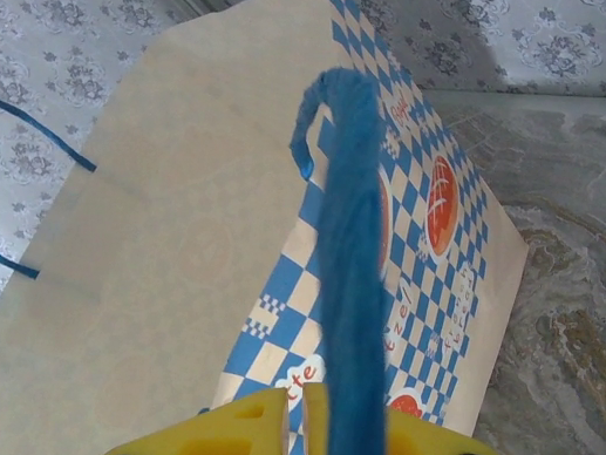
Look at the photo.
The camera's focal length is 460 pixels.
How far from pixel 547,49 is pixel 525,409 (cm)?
29.5 cm.

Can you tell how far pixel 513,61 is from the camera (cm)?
42.9 cm.

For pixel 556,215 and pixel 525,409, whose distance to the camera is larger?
Pixel 556,215.

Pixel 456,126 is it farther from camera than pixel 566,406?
Yes.

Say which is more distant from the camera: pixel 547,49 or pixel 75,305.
Pixel 547,49.

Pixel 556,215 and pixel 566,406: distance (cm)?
14.6 cm.

